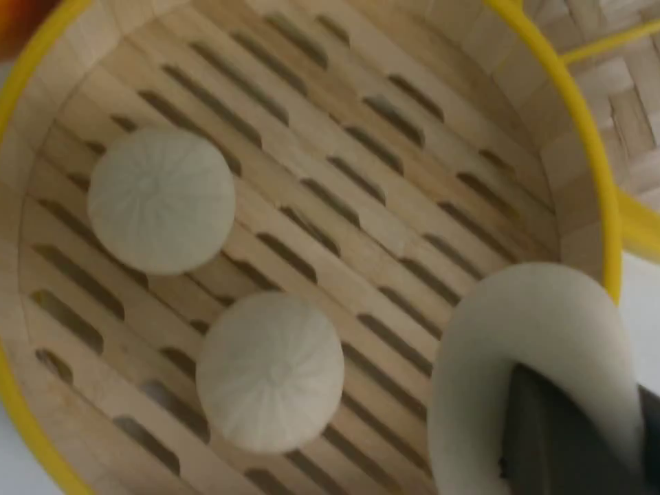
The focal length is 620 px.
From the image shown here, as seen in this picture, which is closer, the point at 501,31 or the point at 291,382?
the point at 291,382

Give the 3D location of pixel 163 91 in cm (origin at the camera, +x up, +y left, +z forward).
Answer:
(6.2, 6.6, 24.9)

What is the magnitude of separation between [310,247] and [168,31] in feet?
0.338

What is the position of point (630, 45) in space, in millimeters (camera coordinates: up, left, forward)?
(86, -128, 272)

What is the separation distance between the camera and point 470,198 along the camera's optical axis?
10.11 inches

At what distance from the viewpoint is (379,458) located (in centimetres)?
23.5

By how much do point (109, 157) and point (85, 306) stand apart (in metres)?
0.059

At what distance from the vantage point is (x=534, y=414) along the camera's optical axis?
0.306ft

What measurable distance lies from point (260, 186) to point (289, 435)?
98 mm

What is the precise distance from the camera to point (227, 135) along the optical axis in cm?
25.0

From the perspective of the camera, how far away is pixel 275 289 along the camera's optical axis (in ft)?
0.805

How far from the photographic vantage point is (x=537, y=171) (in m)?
0.256

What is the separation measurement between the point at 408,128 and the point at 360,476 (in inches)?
5.51

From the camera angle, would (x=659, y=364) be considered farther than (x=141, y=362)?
Yes

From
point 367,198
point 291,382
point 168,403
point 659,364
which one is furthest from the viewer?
point 659,364

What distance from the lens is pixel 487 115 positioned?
0.858 ft

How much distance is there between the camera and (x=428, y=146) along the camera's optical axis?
0.258 meters

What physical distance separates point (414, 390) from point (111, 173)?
0.451 ft

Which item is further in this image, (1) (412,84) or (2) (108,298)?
(1) (412,84)

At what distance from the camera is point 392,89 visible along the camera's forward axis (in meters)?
0.260

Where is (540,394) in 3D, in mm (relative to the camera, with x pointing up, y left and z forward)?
(-23, -33, 98)

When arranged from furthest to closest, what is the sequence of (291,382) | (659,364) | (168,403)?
(659,364) → (168,403) → (291,382)

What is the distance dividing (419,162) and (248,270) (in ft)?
0.270
